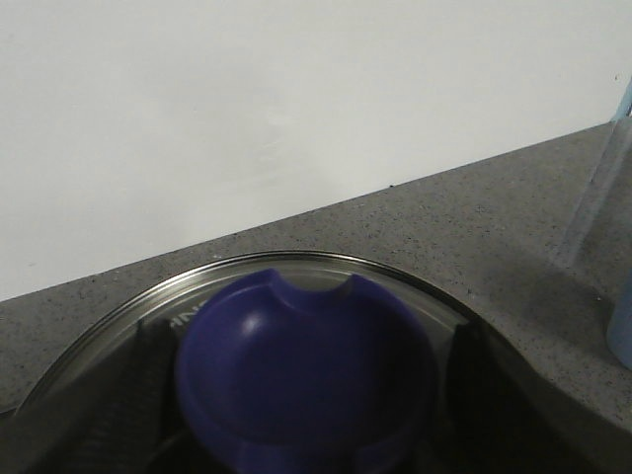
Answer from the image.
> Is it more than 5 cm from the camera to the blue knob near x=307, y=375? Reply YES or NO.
YES
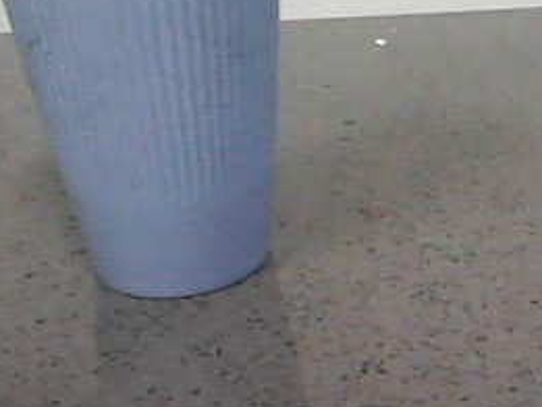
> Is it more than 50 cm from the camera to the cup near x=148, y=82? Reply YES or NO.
NO
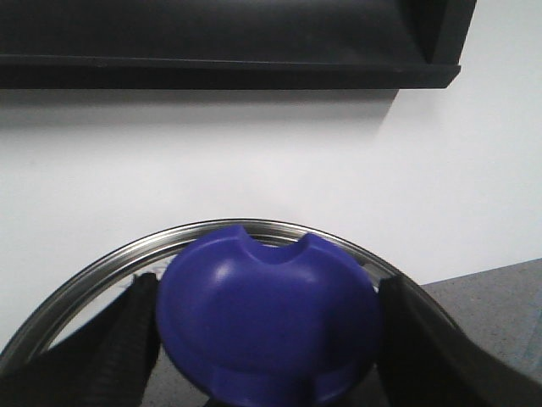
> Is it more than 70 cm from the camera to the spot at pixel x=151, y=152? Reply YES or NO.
NO
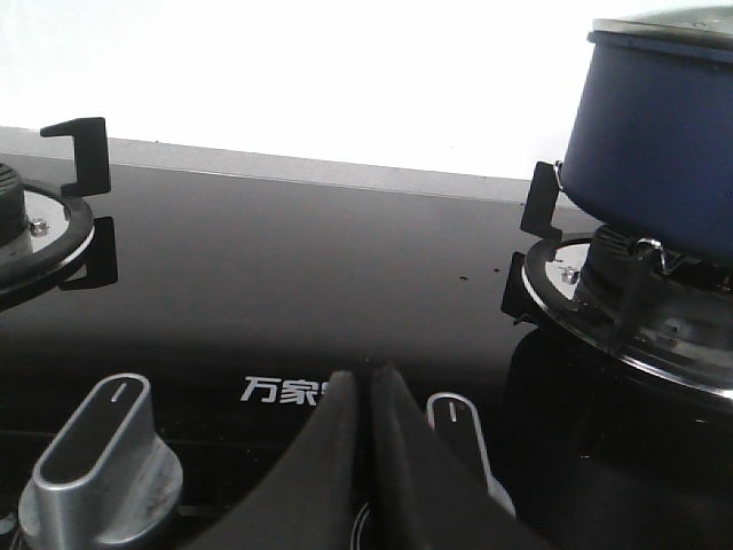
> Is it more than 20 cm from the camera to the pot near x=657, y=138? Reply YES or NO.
YES
